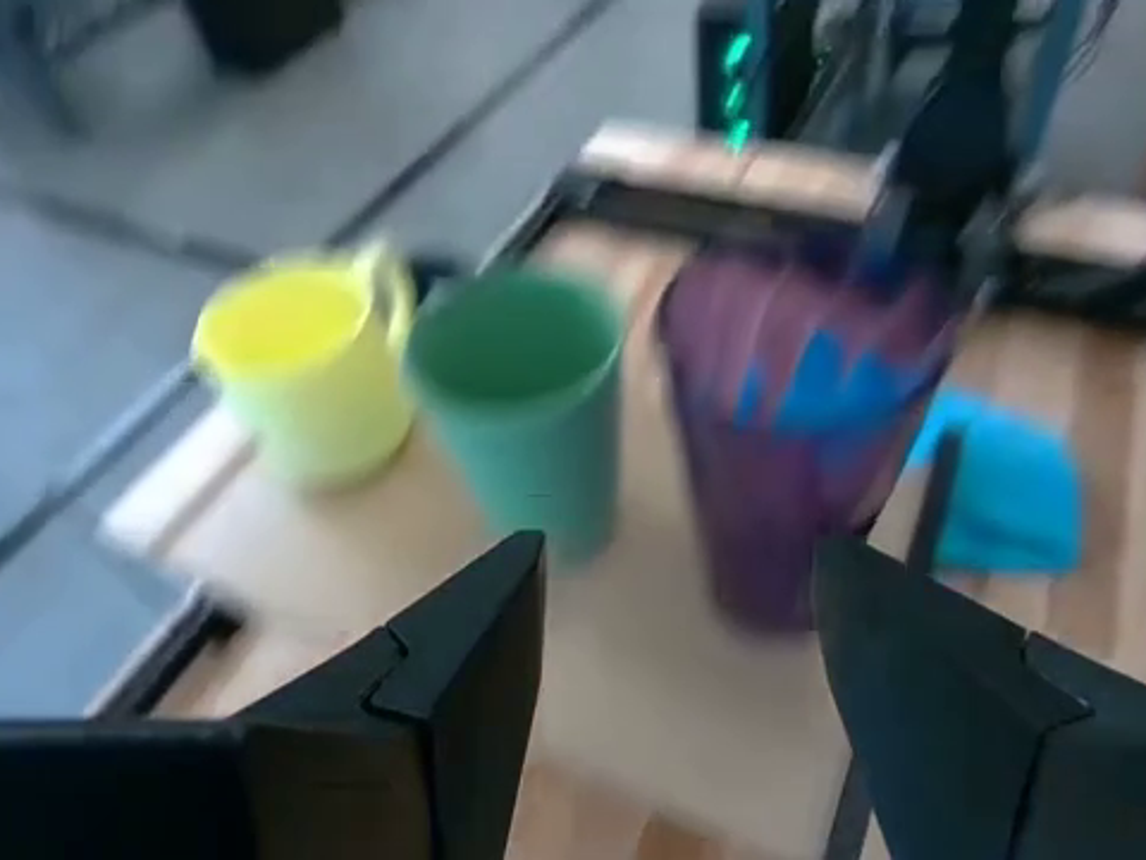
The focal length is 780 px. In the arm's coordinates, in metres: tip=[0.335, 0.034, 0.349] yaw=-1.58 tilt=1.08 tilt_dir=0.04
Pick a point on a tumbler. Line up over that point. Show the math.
Tumbler: pixel (791, 443)
Spot straight below the gripper: below the picture
Gap right in the picture ≈ 0.029 m
Gap up in the picture ≈ 0.085 m
Picture right, in the arm's axes = (cos(yaw), sin(yaw)) = (cos(-1.58), sin(-1.58)) = (-0.009, -1.000)
Picture up, in the arm's axes = (-sin(yaw), cos(yaw)) = (1.000, -0.009)
Move = gap right * picture right + gap up * picture up = 0.029 * (-0.009, -1.000) + 0.085 * (1.000, -0.009) = (0.085, -0.030) m
Goal = tip + move = (0.335, 0.034) + (0.085, -0.030) = (0.420, 0.004) m
Distance to move = sqrt(0.085^2 + (-0.030)^2) = 0.090 m
Lined up before moving (within 0.02 m)? 0.090 >= 0.02, so no
